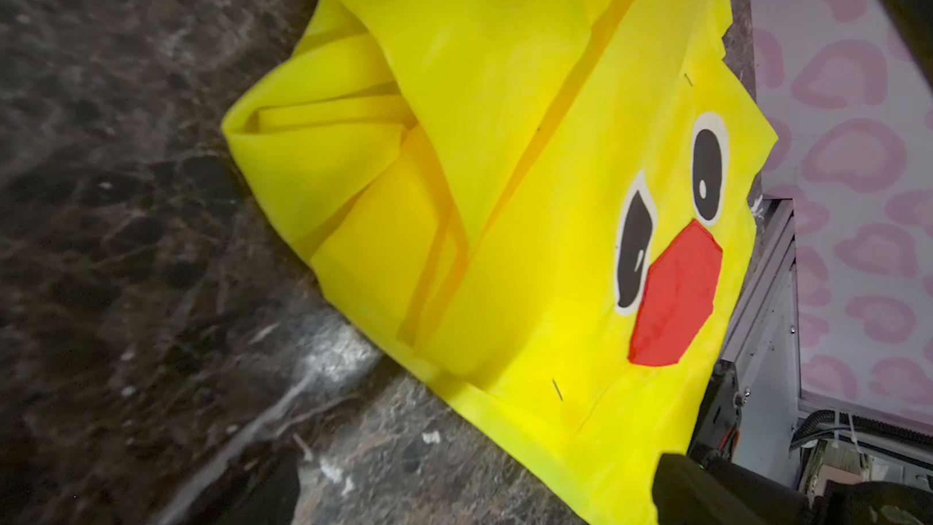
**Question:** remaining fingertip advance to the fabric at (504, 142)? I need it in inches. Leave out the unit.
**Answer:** 1.5

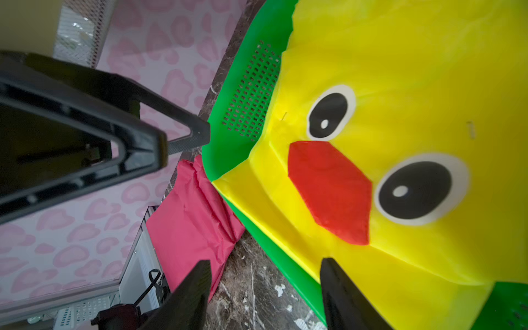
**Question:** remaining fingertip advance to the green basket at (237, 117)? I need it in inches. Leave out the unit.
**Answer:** 9.2

